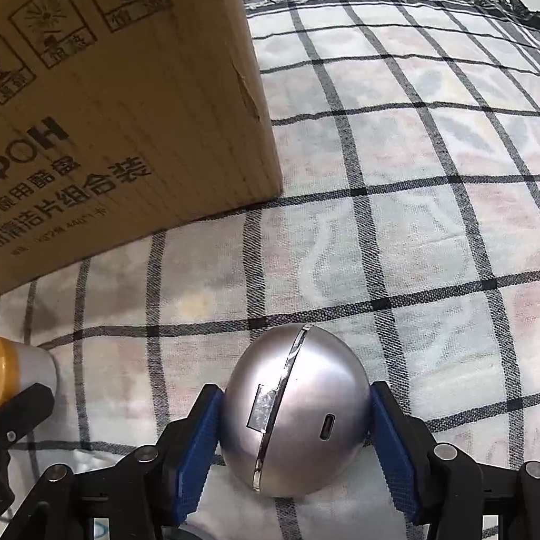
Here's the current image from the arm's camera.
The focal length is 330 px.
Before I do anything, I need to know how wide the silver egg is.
5.0 cm

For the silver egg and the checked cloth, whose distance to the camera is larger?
The checked cloth

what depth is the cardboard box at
6.9 cm

